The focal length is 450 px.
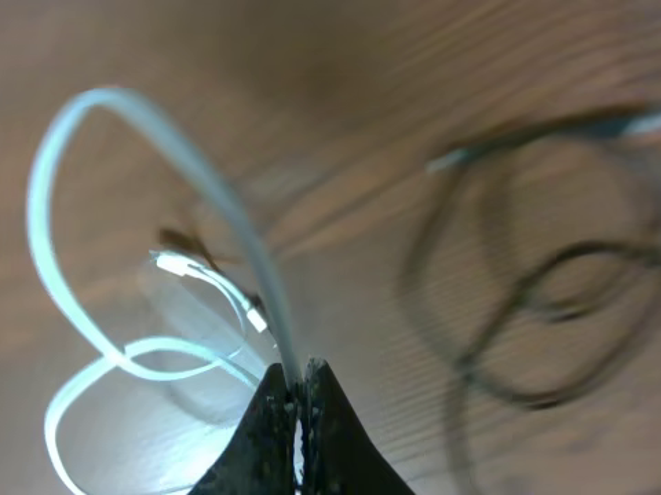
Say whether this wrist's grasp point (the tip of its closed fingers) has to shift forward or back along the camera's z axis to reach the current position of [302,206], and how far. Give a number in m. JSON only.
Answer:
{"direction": "forward", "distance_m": 0.192}

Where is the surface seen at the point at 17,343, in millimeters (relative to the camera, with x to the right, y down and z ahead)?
(-199, 61, 265)

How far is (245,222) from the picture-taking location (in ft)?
0.927

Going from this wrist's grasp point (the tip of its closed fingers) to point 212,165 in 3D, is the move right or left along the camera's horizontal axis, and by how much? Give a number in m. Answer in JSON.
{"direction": "left", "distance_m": 0.066}

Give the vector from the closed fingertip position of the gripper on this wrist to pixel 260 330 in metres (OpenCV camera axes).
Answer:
(-0.036, 0.019, 0.189)

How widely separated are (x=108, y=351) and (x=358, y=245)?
17.4 centimetres

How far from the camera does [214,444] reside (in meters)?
0.280

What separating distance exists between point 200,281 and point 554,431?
0.251m

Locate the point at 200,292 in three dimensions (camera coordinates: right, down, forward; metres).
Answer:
(-0.083, 0.029, 0.279)

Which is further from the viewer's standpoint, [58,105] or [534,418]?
[534,418]

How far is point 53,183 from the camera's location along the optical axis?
26.7 cm

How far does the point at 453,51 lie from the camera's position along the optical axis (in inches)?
11.76

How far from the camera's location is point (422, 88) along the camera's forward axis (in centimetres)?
29.6

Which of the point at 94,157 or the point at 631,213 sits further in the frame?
the point at 631,213

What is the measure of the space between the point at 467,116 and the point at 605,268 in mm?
136

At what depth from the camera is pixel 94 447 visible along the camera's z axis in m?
0.271

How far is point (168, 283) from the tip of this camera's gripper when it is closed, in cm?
20.5

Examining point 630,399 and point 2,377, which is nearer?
point 2,377

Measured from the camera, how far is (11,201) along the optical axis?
26.3cm

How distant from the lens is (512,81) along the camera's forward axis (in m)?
0.303

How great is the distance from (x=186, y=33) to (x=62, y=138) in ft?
0.340

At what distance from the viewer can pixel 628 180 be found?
1.024 feet

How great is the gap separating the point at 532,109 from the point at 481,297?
12.8 centimetres

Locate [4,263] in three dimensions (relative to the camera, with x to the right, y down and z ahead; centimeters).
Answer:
(-20.6, 1.0, 26.3)

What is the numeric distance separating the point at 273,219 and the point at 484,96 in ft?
0.522
